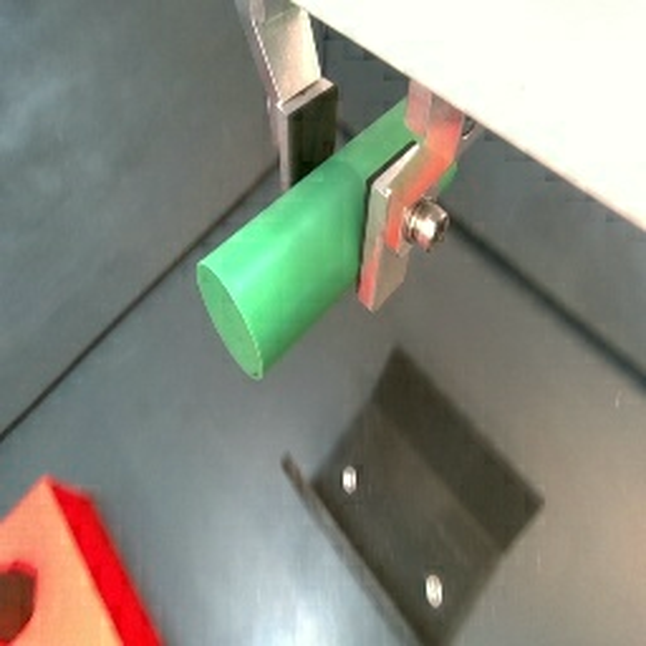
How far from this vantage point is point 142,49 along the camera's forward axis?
347mm

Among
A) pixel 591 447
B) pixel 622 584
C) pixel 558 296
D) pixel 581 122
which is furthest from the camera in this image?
pixel 558 296

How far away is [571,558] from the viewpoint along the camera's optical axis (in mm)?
258

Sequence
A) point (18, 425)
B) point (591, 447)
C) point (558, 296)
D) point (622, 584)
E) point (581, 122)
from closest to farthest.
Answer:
point (581, 122) → point (622, 584) → point (591, 447) → point (558, 296) → point (18, 425)

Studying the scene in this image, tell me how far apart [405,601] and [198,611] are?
0.14 metres

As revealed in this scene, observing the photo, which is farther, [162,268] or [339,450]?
[162,268]

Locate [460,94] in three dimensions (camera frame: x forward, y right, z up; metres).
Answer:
(0.073, 0.027, 0.032)

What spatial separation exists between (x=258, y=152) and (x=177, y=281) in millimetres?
127

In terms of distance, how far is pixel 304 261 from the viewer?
124 millimetres

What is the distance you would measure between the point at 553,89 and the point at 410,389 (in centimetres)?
23.3

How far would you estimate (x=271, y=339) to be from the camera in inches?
4.74

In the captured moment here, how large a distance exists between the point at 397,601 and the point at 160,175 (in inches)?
12.97

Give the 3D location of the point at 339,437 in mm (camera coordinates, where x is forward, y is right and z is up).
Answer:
(306, 19, -65)

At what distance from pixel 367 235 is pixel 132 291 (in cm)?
30.4

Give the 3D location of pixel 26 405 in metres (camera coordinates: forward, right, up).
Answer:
(0.343, -0.253, -0.052)

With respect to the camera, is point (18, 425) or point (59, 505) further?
point (18, 425)

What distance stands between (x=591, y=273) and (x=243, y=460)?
290 mm

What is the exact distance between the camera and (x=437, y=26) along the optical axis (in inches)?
2.81

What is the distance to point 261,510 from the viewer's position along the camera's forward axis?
294 mm

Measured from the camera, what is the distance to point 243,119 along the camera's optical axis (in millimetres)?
391

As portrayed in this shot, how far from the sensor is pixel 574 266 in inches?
12.07

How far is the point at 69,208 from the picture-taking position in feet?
1.11
